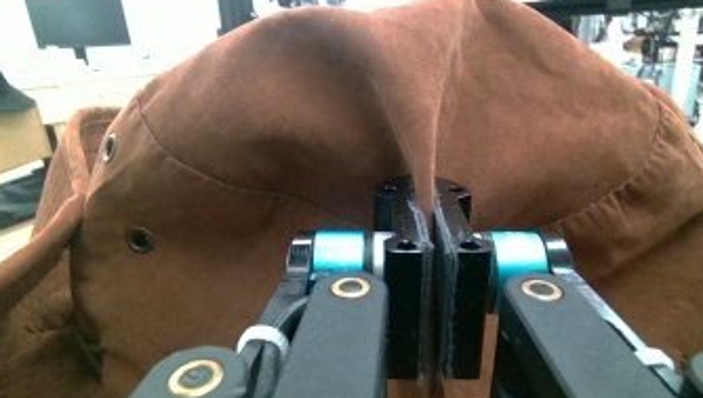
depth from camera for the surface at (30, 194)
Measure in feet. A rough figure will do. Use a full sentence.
From the viewpoint of this photo, the surface at (30, 194) is 9 ft away.
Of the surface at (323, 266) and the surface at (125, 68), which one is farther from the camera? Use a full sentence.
Of the surface at (125, 68) and the surface at (323, 266), the one farther from the camera is the surface at (125, 68).
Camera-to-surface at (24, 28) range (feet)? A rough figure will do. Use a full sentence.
The distance between the lens and the surface at (24, 28) is 9 ft.
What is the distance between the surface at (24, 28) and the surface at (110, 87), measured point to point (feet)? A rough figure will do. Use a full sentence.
The distance separating the surface at (24, 28) and the surface at (110, 87) is roughly 2 ft.
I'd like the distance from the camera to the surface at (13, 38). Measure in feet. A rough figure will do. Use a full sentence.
The surface at (13, 38) has a depth from the camera of 9 ft.
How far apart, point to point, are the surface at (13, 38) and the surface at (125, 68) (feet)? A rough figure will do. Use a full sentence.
A straight line from the surface at (13, 38) to the surface at (125, 68) would be 2 ft long.
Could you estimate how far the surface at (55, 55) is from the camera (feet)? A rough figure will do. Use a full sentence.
The surface at (55, 55) is at a depth of 10 ft.
